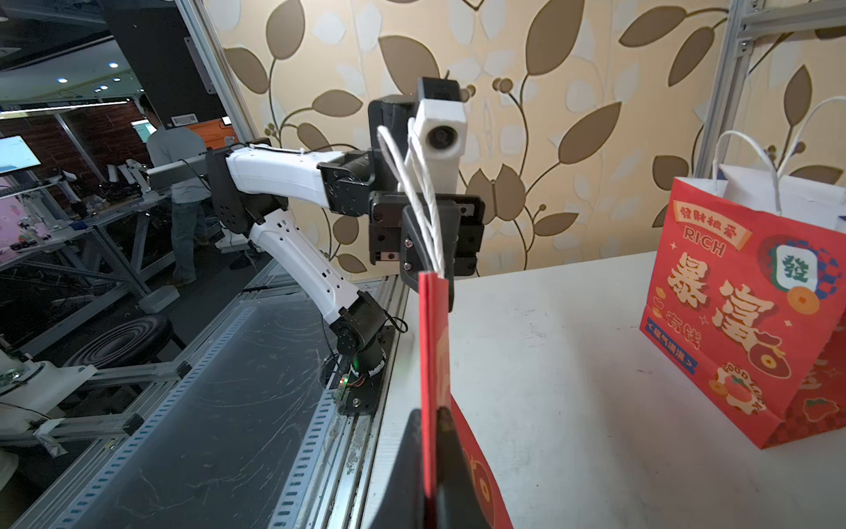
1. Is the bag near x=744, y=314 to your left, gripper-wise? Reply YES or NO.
NO
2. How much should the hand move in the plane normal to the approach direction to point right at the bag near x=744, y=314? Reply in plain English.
Move the gripper 0.366 m to the right and 0.122 m down.
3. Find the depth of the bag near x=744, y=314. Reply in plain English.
I'd estimate 0.347 m.
